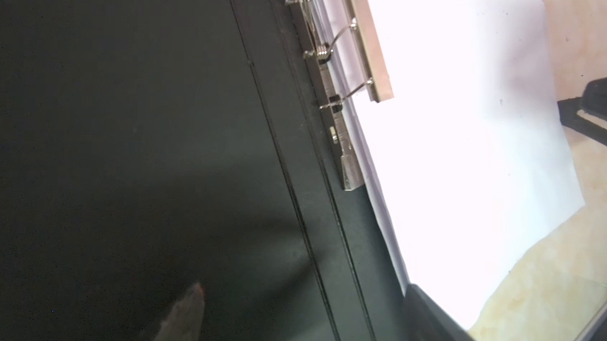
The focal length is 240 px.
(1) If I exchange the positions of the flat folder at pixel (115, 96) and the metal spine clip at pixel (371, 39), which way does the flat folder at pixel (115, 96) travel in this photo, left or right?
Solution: Right
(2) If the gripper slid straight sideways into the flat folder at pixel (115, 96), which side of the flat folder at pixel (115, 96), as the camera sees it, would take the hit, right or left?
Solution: Right
